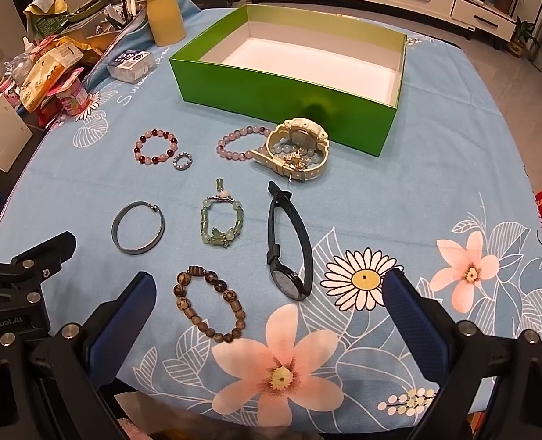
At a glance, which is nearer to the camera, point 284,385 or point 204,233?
point 284,385

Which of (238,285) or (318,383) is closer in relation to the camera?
(318,383)

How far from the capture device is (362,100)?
225 millimetres

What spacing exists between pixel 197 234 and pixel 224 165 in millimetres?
83

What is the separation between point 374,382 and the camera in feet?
0.604

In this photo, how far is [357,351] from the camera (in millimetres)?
199

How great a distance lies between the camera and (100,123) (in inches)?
13.21

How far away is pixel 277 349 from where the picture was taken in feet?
0.671

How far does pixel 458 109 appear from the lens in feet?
1.041

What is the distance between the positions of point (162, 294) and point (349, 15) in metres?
1.877

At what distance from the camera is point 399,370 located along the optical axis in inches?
7.33

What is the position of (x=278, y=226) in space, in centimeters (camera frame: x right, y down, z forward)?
(0.7, 0.6, 25.2)

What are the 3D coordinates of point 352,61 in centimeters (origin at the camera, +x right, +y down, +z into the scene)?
(13.3, -25.2, 36.6)

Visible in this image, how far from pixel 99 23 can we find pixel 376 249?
27.93 inches

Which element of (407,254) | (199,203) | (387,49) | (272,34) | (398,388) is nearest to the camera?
(398,388)

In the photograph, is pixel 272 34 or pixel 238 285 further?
pixel 272 34

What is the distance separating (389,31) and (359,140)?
0.206 m

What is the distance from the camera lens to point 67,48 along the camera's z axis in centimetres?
29.5

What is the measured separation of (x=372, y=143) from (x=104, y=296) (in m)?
0.321

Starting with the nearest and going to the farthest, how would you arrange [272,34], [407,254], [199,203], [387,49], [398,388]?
[398,388], [407,254], [199,203], [387,49], [272,34]

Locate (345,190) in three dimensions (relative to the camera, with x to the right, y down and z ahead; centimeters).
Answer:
(7.5, -3.0, 26.6)

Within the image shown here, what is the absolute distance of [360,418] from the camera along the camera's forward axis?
170mm

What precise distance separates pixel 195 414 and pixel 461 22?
2.315m
